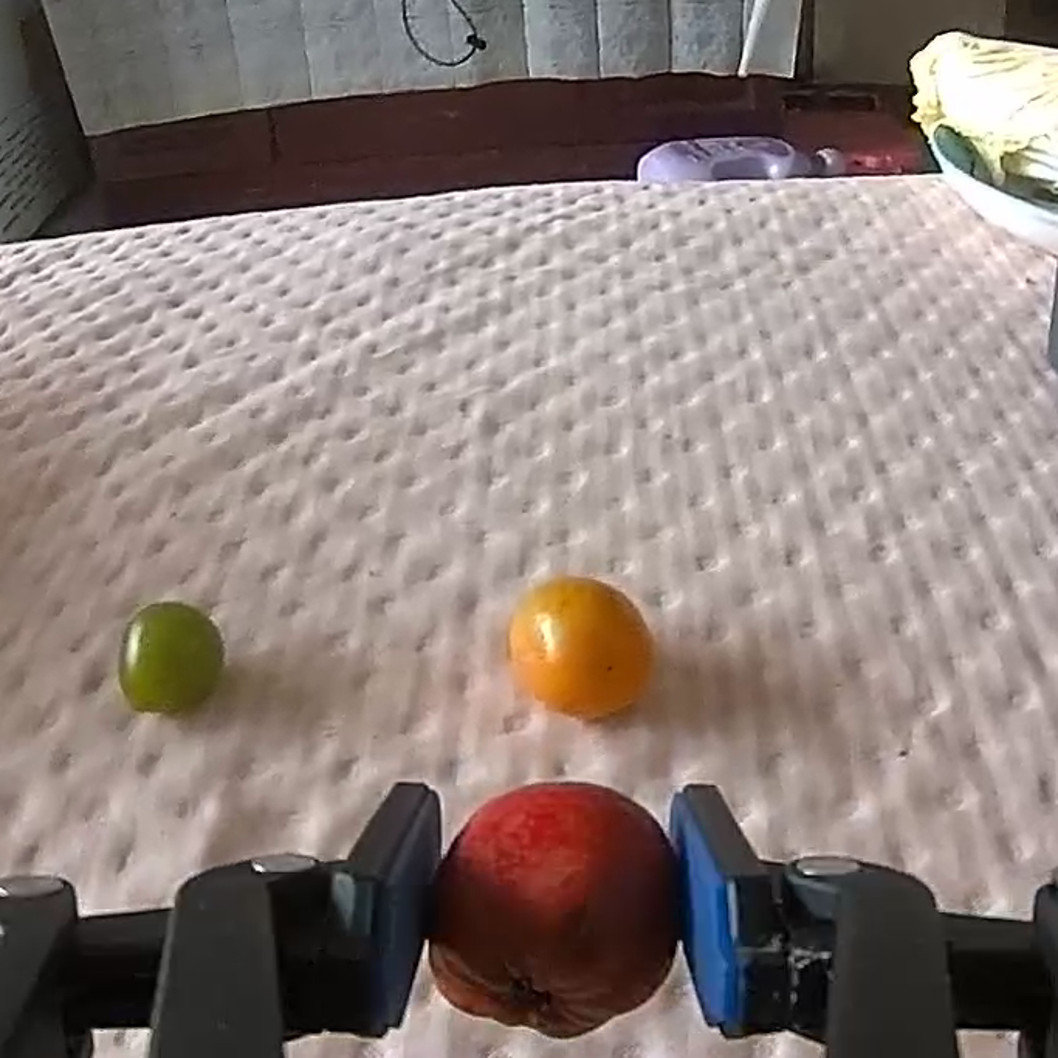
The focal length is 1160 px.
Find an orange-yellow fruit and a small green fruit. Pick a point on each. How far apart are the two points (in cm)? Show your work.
Orange-yellow fruit: at (580, 651), depth ≈ 27.1 cm
Small green fruit: at (168, 643), depth ≈ 28.4 cm
Offset across the image ≈ 10.5 cm
Depth offset = 28.4 − 27.1 = 1.3 cm
Straight-line distance = √(offset across the image² + depth offset²) = √(10.5² + 1.3²) = 10.6 cm
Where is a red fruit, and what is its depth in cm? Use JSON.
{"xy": [555, 902], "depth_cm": 13.1}
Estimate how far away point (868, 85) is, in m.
2.095
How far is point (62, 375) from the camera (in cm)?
44.7
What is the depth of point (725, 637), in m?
0.305
